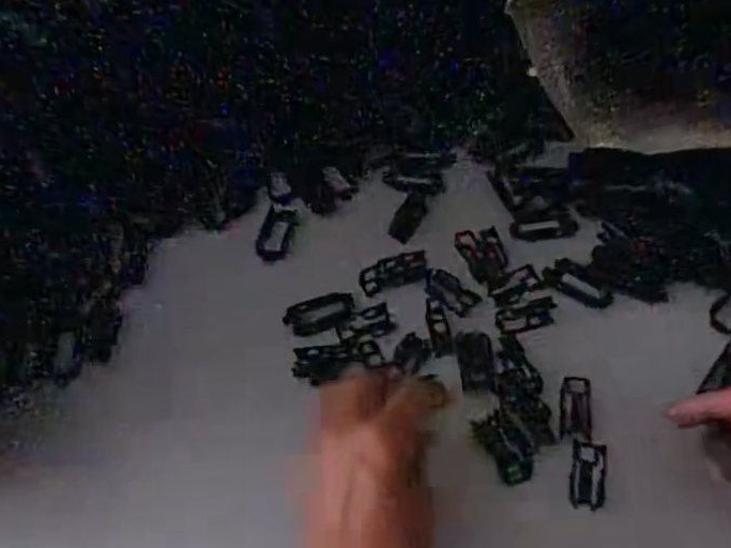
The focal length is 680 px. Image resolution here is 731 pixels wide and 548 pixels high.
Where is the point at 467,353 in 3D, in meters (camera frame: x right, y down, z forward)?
(0.068, 0.053, 0.449)

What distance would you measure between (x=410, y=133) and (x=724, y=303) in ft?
0.894

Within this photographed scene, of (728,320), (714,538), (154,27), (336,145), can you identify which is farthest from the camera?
(336,145)

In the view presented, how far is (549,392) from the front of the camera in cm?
42.5

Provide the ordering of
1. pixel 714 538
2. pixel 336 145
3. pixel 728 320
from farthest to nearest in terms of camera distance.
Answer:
pixel 336 145 → pixel 728 320 → pixel 714 538

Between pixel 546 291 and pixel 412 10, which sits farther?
pixel 412 10

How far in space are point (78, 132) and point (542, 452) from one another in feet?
1.259

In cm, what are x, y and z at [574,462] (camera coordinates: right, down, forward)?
(12.4, 11.2, 39.8)

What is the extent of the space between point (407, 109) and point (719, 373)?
0.310 meters

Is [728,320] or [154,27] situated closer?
[728,320]

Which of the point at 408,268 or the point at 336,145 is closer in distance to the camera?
the point at 408,268

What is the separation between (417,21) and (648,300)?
282 mm

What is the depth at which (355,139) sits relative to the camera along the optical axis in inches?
22.53

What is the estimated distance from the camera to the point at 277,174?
0.564 m

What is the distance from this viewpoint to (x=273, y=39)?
54.2cm

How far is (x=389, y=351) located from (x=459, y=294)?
2.61 inches

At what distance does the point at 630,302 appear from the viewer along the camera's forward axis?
46.7cm

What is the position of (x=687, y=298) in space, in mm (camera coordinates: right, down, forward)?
(223, 17, 463)

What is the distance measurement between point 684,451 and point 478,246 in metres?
0.198

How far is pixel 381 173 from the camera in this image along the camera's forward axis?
0.566 meters

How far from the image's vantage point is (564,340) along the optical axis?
1.469 feet

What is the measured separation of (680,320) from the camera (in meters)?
0.453

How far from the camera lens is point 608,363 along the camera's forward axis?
43.7 centimetres
